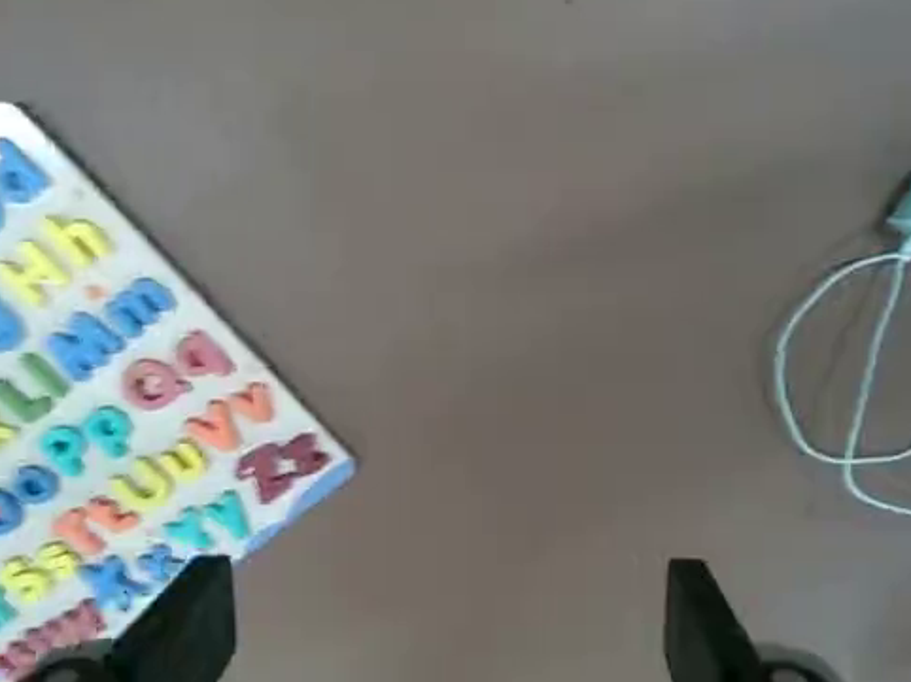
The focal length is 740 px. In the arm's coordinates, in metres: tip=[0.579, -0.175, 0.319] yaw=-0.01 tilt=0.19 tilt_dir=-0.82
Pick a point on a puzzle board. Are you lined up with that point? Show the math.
Puzzle board: at (87, 435)
Spot straight below the gripper: (422, 282)
Error right in the image ≈ -0.215 m
Error up in the image ≈ -0.092 m
Image right, in the arm's axes = (cos(yaw), sin(yaw)) = (cos(-0.01), sin(-0.01)) = (1.000, -0.010)
Image up, in the arm's axes = (-sin(yaw), cos(yaw)) = (0.010, 1.000)
Move = error right × image right + error up × image up = -0.215 × (1.000, -0.010) + (-0.092) × (0.010, 1.000) = (-0.216, -0.090) m
New position = tip + move = (0.579, -0.175) + (-0.216, -0.090) = (0.363, -0.265) m
Distance to move = √((-0.216)² + (-0.090)²) = 0.234 m
Lined up (within 0.02 m)? 0.234 ≥ 0.02, so no
